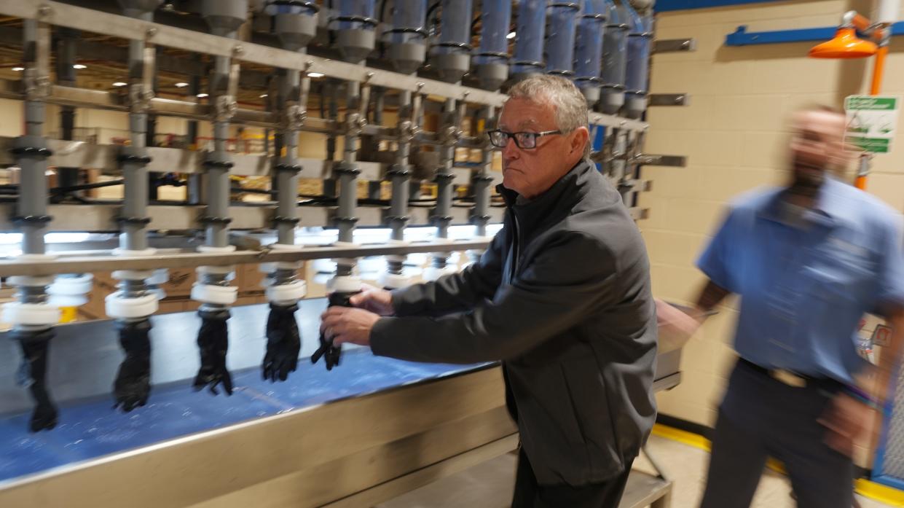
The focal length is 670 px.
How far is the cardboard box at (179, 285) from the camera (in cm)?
230.9
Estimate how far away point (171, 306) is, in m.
2.205
